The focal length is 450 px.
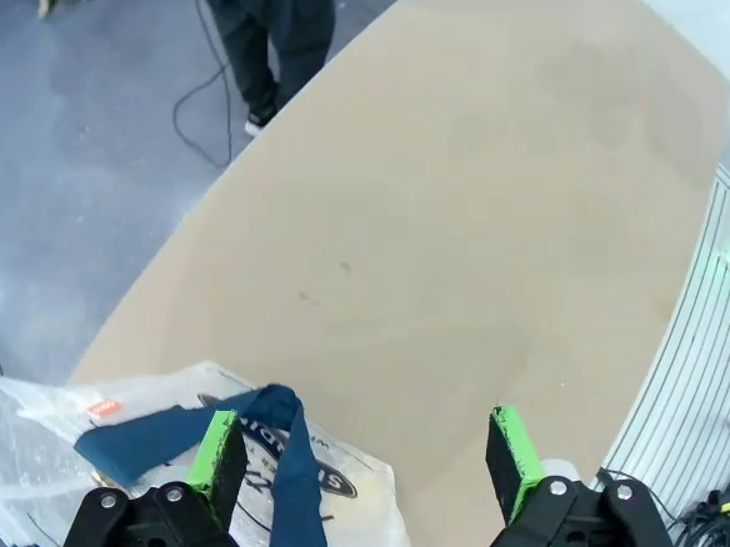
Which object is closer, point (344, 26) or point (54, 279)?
point (54, 279)

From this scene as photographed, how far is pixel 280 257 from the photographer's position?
512mm

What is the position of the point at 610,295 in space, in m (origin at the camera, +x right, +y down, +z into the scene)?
(0.321, 0.027, 0.532)

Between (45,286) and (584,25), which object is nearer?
(584,25)

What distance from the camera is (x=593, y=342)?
1.697 feet

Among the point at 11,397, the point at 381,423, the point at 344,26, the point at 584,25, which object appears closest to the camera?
the point at 11,397

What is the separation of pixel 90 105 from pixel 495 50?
156.0cm

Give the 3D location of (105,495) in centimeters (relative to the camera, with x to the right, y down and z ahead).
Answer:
(-6.1, 5.2, 8.5)

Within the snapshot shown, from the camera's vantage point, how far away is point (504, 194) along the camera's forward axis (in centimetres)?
54.8

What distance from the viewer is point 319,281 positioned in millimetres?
510

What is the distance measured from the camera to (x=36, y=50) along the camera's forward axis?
1.486 metres

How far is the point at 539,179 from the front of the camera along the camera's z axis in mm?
557

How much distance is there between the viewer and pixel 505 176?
0.553 meters

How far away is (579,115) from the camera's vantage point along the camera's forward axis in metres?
0.584

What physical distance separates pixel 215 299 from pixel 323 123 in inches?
10.00

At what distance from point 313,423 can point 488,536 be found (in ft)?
0.816

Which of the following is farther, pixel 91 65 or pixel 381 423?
pixel 91 65

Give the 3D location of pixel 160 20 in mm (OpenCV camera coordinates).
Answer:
(-858, -1068, 1564)

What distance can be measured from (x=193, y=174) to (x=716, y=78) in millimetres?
1508

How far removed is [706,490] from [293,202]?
2.629 feet

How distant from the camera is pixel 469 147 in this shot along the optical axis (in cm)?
55.8

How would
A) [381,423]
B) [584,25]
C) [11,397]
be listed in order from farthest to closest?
[584,25]
[381,423]
[11,397]

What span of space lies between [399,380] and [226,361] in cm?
19.4
